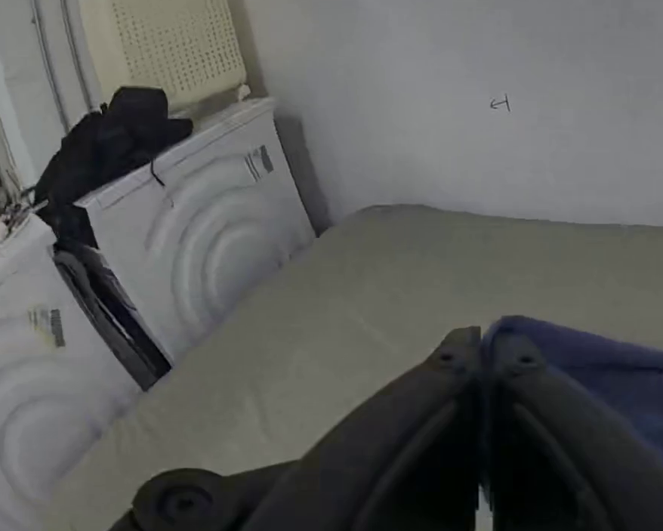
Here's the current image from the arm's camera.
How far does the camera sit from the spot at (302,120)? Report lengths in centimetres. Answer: about 122.5 cm
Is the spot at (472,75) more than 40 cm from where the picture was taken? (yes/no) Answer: yes
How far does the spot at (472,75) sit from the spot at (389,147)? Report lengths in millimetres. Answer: about 320 mm
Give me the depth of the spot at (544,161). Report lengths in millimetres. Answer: about 816 mm
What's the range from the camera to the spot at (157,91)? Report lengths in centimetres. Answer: about 92.2 cm
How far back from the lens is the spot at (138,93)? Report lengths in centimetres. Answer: about 90.5 cm
